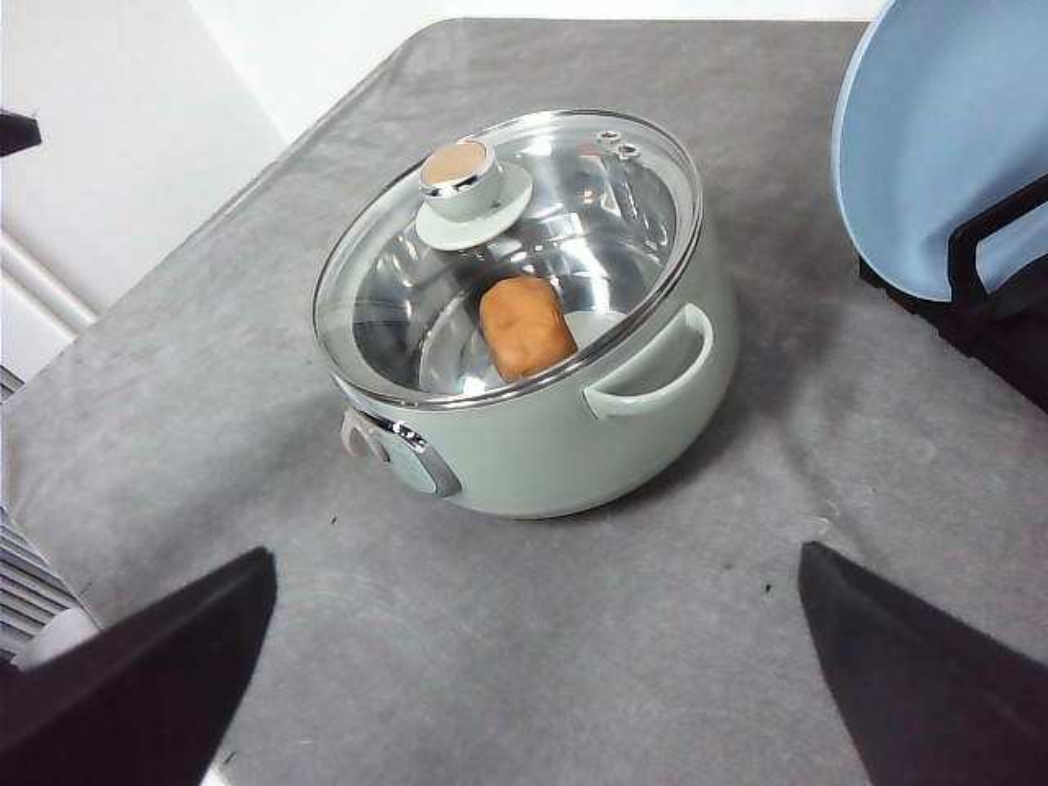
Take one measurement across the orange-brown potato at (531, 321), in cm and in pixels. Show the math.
Real size ≈ 4.8 cm
Opposite edges: (487, 339), (560, 310)
Size in pixels = sqrt((560 - 487)^2 + (339 - 310)^2) = 79 px
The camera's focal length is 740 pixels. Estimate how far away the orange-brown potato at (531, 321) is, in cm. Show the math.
Depth = focal length * real size / size in pixels = 740 * 4.8 / 79 = 45.0 cm
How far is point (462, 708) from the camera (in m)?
0.41
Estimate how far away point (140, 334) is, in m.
0.77
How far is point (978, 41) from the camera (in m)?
0.41
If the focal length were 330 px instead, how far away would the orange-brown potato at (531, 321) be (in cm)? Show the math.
Depth = focal length * real size / size in pixels = 330 * 4.8 / 79 = 20.1 cm
